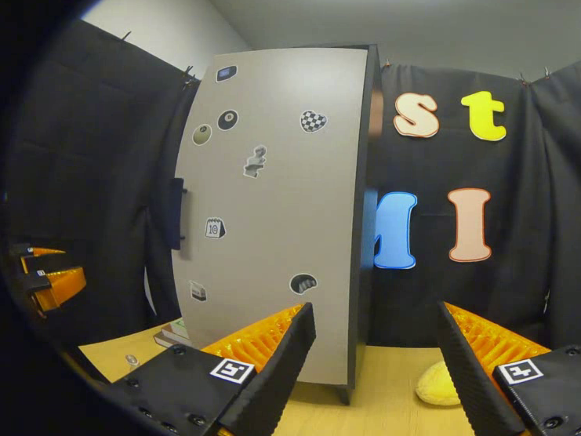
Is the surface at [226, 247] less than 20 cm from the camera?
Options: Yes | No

No

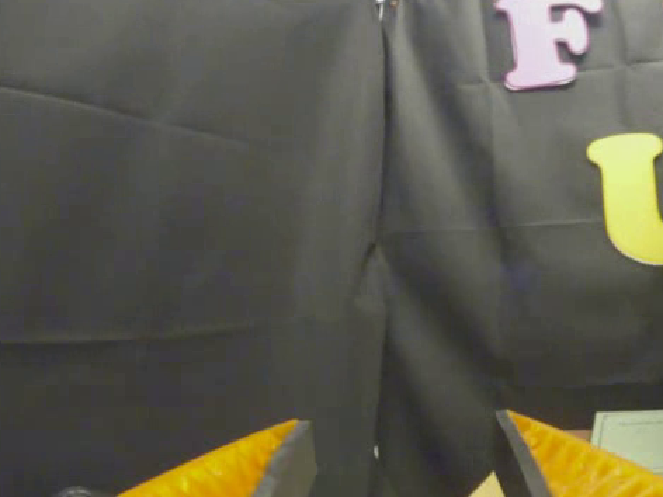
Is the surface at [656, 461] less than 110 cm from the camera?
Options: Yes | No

Yes

